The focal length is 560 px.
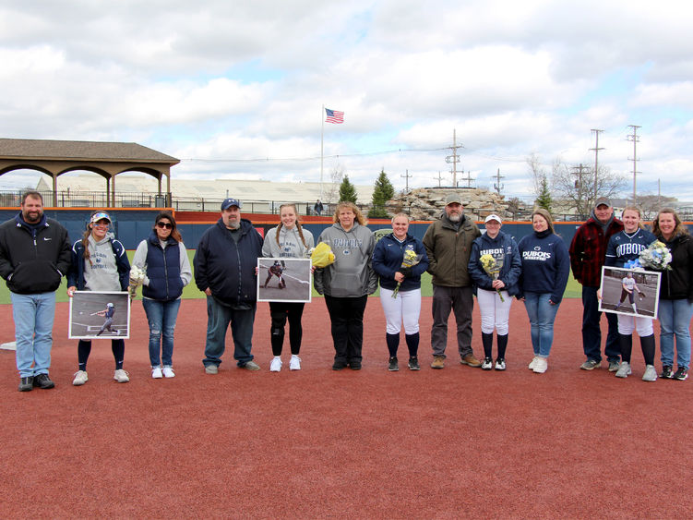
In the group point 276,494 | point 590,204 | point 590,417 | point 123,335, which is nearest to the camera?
point 276,494

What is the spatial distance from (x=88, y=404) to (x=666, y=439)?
16.7 feet

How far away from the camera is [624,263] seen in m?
6.40

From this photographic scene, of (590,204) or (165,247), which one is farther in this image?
(590,204)

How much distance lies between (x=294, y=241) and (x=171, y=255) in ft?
4.66

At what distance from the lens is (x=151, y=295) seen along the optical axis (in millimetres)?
6074

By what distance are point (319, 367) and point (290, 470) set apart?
2998 mm

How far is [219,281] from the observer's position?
6.36 meters

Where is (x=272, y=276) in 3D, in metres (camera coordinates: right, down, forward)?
(-0.85, 0.19, 6.42)

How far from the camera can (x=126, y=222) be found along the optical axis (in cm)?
2975

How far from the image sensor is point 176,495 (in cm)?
351

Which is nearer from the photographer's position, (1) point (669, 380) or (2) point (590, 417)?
(2) point (590, 417)

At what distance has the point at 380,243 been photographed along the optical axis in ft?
21.5

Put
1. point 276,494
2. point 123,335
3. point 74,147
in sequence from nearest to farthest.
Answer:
1. point 276,494
2. point 123,335
3. point 74,147

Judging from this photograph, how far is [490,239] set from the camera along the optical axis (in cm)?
666

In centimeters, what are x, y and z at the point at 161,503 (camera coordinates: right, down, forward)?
(-113, 149, 340)

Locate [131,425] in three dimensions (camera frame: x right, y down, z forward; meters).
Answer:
(-1.82, 1.40, 4.72)

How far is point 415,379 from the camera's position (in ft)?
20.6

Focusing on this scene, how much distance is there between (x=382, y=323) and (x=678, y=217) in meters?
5.29

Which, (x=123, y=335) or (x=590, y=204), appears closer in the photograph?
(x=123, y=335)

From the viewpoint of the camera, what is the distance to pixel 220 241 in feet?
21.0

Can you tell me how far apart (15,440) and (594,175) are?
6251 cm

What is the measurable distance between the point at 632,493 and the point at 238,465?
2.62m
